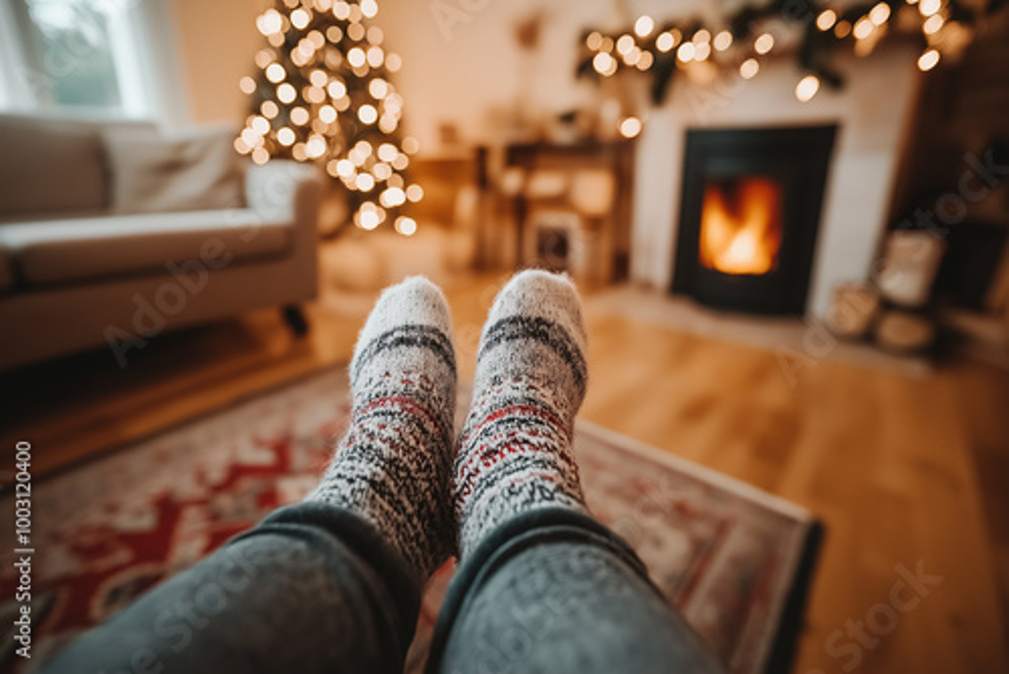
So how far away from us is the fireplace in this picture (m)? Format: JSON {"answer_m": 2.33}
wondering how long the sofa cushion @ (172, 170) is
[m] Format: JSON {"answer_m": 0.45}
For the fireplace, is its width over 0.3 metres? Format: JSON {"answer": true}
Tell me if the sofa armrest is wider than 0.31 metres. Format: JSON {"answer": false}
